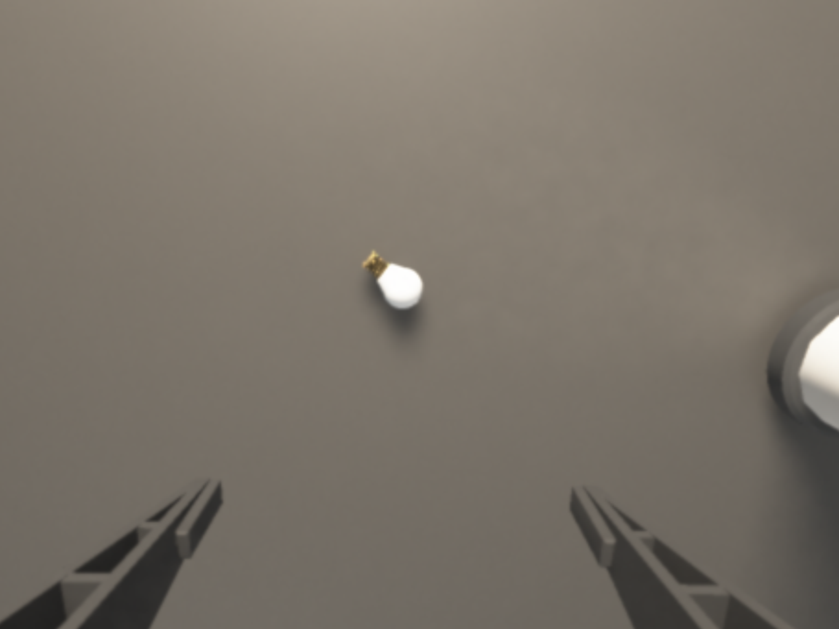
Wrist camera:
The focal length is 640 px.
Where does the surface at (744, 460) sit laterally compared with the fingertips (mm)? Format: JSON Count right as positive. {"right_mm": 225}
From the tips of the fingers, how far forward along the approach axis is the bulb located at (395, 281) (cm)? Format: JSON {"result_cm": 24.9}
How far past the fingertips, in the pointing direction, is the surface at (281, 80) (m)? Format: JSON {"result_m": 0.266}
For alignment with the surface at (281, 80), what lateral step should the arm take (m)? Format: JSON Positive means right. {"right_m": -0.064}
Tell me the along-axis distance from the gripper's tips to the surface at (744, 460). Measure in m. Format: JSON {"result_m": 0.274}
